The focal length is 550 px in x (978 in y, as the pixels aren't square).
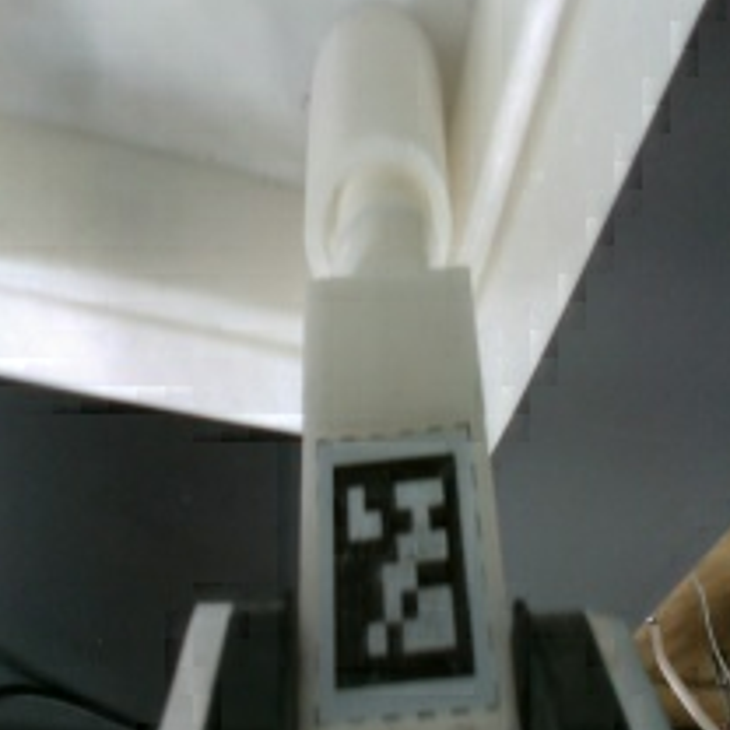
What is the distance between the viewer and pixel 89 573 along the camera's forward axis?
0.851 feet

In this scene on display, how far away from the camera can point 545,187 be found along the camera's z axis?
0.119m

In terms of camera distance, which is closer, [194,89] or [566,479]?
[194,89]

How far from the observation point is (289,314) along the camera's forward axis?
0.139m

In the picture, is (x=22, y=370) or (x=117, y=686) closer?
(x=22, y=370)

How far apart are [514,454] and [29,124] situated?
0.174 meters

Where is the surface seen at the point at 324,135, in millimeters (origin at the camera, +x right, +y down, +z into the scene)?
(-9, -29, 123)

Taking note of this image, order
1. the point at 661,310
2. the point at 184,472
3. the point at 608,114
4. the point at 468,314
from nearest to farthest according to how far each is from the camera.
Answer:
1. the point at 468,314
2. the point at 608,114
3. the point at 661,310
4. the point at 184,472

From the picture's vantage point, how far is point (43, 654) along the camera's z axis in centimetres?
30.0

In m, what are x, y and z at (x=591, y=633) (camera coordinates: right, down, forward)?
(0.029, 0.020, 0.073)

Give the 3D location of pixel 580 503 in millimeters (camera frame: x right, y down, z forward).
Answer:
(94, 34, 242)

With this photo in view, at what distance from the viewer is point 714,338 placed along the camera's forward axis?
19.1cm

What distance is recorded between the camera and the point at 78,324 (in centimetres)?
13.7

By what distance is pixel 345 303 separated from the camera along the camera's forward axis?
0.085 meters

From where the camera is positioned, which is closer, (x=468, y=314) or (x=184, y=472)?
(x=468, y=314)

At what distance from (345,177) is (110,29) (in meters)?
0.066

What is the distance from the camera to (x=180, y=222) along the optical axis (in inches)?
5.54

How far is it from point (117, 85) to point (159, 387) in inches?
1.73

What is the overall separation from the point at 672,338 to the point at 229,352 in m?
0.148

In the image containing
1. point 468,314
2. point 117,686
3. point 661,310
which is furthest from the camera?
point 117,686

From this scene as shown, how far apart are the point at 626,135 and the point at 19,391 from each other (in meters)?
0.195

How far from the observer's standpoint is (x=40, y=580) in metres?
0.261

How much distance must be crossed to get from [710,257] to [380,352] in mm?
140
